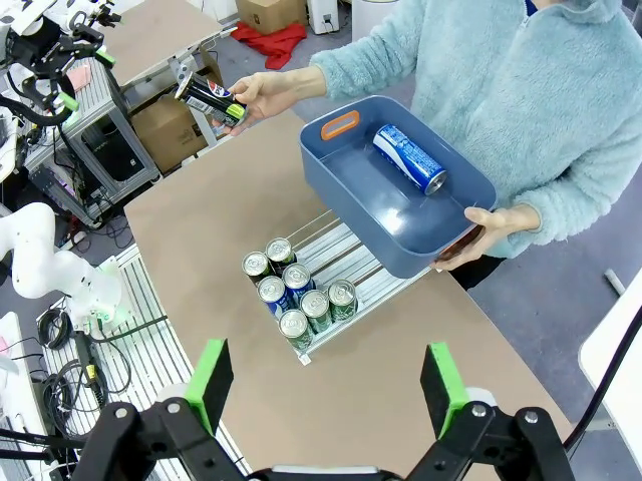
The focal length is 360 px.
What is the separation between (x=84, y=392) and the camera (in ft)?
2.816

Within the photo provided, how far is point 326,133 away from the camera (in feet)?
1.904

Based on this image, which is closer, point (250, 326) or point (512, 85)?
point (512, 85)

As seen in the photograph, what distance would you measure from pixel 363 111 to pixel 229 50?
2.791 meters

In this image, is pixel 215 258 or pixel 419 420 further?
pixel 215 258

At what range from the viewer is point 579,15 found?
0.310 metres

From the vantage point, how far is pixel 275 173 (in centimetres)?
96.1

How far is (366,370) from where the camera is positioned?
2.333ft

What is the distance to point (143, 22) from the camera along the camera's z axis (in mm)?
1734

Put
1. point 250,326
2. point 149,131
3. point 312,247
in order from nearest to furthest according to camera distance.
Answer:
1. point 250,326
2. point 312,247
3. point 149,131

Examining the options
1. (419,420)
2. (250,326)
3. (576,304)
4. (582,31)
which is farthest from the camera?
(576,304)

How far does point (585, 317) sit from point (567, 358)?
26.0 cm

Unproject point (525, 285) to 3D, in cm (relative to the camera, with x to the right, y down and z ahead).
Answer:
(105.9, 18.4, 164.9)

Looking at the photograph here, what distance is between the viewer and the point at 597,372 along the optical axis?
63.7 cm

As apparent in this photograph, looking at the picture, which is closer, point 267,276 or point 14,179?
point 267,276

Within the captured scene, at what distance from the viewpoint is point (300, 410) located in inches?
27.07

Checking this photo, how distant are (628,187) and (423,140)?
2363mm

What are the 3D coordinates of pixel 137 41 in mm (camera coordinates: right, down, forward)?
(-1029, -1176, 1616)

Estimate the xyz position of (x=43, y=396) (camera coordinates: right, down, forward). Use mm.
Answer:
(-877, 467, 833)

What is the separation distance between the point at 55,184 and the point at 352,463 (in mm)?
1983

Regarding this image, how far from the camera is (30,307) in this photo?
1.857 m

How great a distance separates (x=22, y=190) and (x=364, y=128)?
8.962 feet

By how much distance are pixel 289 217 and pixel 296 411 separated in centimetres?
45.9
